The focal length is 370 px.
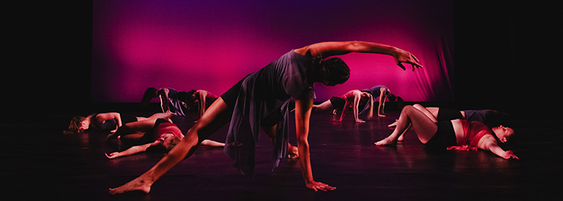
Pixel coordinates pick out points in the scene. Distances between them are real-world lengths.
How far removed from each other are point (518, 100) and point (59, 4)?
395 inches

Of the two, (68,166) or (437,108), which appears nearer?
(68,166)

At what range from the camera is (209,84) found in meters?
8.42

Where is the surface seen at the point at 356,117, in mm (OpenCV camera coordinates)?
(1205, 266, 5930)

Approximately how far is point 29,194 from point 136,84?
267 inches

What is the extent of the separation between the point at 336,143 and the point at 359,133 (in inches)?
35.3

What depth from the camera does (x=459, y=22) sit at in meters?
8.79

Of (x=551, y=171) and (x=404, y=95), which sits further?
(x=404, y=95)

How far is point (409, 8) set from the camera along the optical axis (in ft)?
28.7

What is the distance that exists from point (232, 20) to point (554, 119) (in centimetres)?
639

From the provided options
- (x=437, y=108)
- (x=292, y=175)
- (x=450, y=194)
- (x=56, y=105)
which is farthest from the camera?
(x=56, y=105)

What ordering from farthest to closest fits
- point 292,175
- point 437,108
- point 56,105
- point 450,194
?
point 56,105 → point 437,108 → point 292,175 → point 450,194

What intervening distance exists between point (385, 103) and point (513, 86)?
2814mm

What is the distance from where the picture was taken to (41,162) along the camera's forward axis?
8.54 feet

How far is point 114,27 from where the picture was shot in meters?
8.30

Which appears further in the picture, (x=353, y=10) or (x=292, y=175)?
(x=353, y=10)

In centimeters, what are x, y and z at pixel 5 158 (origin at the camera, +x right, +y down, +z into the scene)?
(-204, 43, 275)

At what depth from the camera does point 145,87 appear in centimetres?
832

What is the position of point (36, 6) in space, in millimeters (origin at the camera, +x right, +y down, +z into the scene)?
(-4876, -1872, 7395)

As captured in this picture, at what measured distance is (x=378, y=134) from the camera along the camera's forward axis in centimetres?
430

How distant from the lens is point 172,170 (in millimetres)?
2365

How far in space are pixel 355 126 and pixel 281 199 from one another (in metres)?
3.58

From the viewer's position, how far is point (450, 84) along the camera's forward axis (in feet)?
29.2
